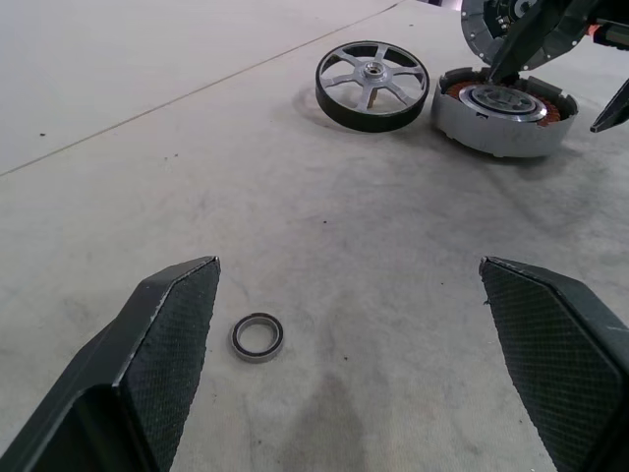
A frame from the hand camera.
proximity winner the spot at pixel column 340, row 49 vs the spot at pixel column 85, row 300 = The spot at pixel column 85, row 300
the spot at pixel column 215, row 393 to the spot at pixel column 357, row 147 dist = 17 cm
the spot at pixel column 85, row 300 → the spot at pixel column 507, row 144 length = 24 cm
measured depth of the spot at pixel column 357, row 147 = 24 cm
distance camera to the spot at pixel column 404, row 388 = 13 cm
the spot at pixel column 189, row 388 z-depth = 8 cm
